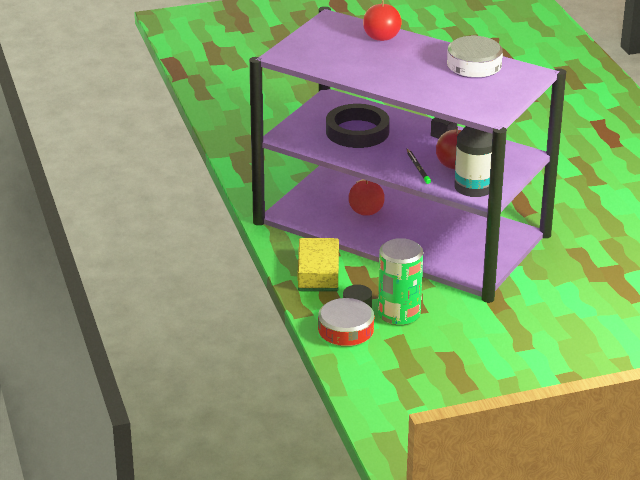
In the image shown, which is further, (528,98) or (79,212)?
(79,212)

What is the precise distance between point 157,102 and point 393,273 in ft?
8.23

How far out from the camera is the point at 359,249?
109.09 inches

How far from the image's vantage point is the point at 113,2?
18.080ft

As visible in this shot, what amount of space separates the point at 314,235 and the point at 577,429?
795 millimetres

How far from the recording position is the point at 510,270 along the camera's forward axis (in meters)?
2.73

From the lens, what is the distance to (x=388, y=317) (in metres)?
2.61

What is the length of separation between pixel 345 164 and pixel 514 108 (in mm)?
302

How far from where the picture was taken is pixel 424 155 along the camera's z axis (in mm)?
2731

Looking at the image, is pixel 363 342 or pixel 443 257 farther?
pixel 443 257

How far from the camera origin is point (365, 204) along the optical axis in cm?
282.2

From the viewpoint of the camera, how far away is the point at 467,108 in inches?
100.69

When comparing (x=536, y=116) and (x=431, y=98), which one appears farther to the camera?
(x=536, y=116)

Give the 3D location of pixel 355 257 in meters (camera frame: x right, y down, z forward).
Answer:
(0.058, 0.028, 2.769)

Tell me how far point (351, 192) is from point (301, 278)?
0.23 m

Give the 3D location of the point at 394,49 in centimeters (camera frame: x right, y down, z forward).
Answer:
(11.9, -30.4, 271.7)

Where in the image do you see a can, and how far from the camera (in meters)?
(400, 281), 2.564 meters

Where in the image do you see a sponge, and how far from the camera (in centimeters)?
[318, 264], 268.6 centimeters

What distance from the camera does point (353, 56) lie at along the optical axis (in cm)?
269.7
